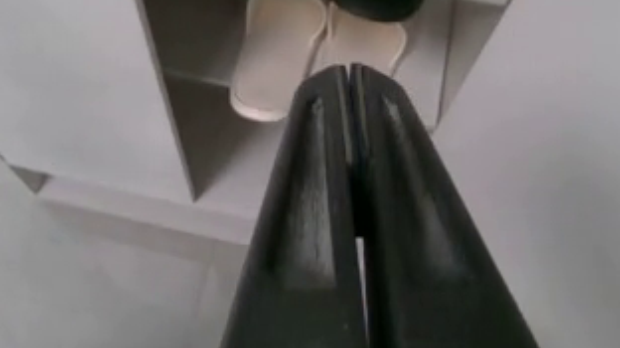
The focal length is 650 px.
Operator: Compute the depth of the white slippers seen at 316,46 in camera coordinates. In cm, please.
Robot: 72.4cm
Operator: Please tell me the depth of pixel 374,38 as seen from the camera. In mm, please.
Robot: 703mm
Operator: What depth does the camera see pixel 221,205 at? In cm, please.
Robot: 95.1cm
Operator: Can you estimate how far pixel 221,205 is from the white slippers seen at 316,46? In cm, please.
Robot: 32.6cm
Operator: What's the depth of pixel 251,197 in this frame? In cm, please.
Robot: 95.0cm
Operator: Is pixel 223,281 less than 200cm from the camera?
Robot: Yes
